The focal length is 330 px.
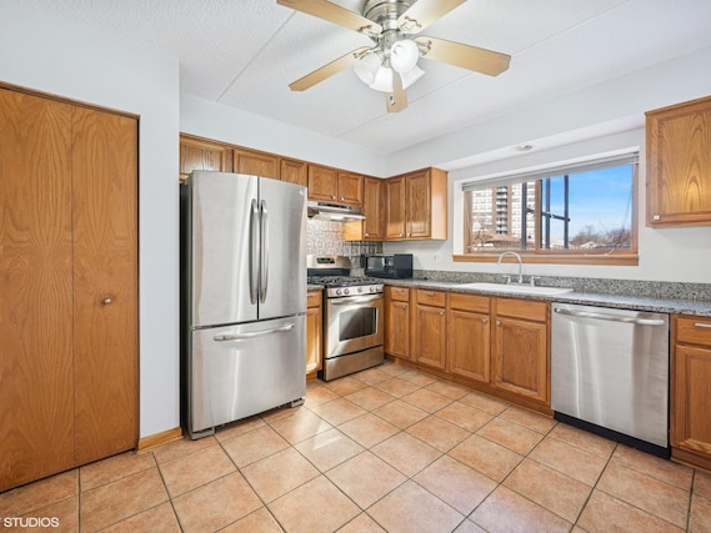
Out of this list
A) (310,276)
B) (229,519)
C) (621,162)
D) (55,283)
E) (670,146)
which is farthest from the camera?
(310,276)

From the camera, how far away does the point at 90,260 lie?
1.94 meters

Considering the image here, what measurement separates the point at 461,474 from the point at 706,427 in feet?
4.59

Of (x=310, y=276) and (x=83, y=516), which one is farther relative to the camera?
(x=310, y=276)

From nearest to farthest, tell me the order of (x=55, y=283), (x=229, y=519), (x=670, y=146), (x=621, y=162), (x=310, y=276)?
(x=229, y=519)
(x=55, y=283)
(x=670, y=146)
(x=621, y=162)
(x=310, y=276)

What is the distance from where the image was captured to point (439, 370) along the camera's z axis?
329 centimetres

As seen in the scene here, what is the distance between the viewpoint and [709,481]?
5.95 feet

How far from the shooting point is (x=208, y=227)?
2227mm

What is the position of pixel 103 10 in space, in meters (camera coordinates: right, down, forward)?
(-1.35, -1.37, 1.79)

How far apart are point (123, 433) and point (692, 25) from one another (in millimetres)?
4102

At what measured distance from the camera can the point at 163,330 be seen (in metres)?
2.16

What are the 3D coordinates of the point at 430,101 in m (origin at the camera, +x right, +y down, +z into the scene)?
(0.64, -1.40, 2.83)

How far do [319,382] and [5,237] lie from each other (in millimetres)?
2455

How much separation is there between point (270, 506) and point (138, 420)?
1068 millimetres

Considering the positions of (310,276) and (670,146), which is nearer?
(670,146)

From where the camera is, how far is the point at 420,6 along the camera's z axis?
4.78ft

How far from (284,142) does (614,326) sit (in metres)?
3.15

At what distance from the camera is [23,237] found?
1751 mm

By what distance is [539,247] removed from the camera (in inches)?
131

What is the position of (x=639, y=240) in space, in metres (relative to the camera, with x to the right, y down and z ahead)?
(2.19, -0.20, 2.57)

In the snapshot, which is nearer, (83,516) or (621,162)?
(83,516)

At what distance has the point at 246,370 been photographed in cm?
241

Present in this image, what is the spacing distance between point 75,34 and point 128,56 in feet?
0.81
